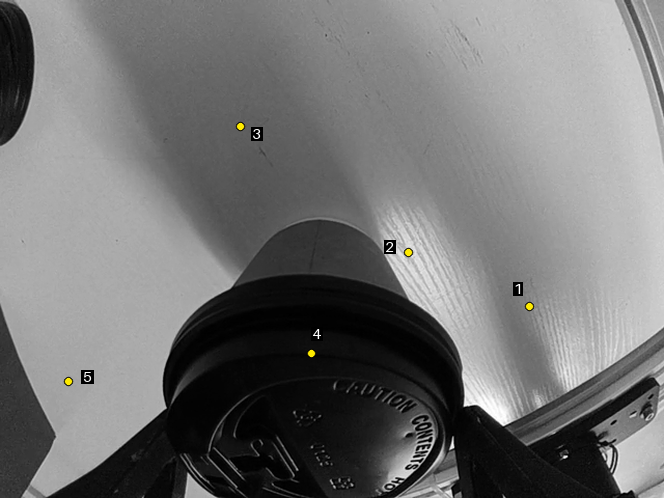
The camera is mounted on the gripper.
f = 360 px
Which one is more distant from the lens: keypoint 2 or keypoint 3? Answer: Keypoint 2.
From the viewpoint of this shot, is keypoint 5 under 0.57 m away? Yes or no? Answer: Yes.
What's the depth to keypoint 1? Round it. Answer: About 0.18 m.
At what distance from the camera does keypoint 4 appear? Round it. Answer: About 0.07 m.
